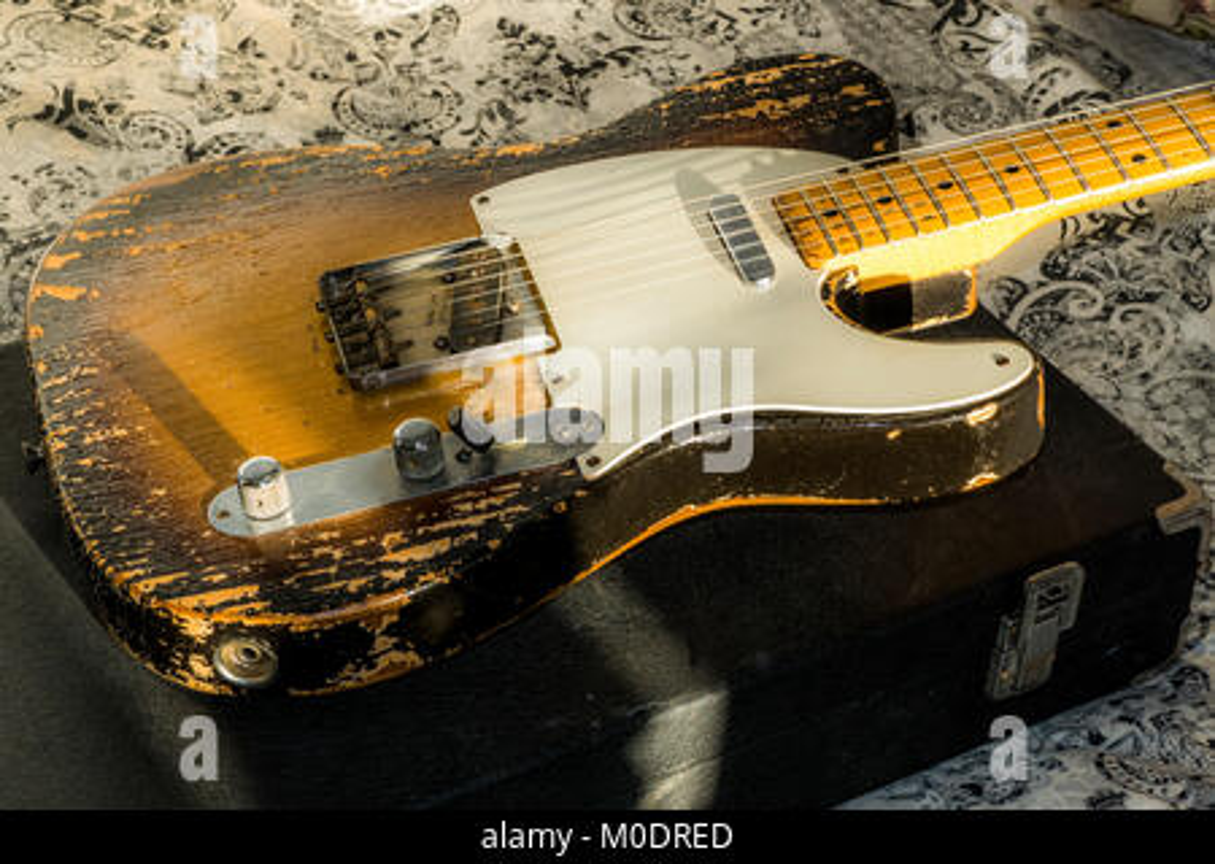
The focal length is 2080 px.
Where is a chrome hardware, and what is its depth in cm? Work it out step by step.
Position in the image: (398, 484)
Opposite edges: (211, 522), (603, 427)
Size in the image = √((603 - 211)² + (522 - 427)²) = 403 px
Real size ≈ 15.0 cm
Depth = focal length · real size / size in the image = 2080 · 15.0 / 403 = 77.4 cm
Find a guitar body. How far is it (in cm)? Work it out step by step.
Position in the image: (465, 560)
Opposite edges: (52, 454), (967, 301)
Size in the image = √((967 - 52)² + (454 - 301)²) = 928 px
Real size ≈ 35.7 cm
Depth = focal length · real size / size in the image = 2080 · 35.7 / 928 = 80.0 cm
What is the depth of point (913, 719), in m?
0.83
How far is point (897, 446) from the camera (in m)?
0.80
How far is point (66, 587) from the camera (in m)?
0.81
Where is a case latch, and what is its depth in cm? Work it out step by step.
Position in the image: (1035, 630)
Opposite edges: (997, 697), (1073, 562)
Size in the image = √((1073 - 997)² + (697 - 562)²) = 155 px
Real size ≈ 6.1 cm
Depth = focal length · real size / size in the image = 2080 · 6.1 / 155 = 81.9 cm
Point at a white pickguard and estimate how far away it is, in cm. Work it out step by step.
Position in the image: (703, 301)
Opposite edges: (476, 203), (989, 398)
Size in the image = √((989 - 476)² + (398 - 203)²) = 549 px
Real size ≈ 21.7 cm
Depth = focal length · real size / size in the image = 2080 · 21.7 / 549 = 82.2 cm
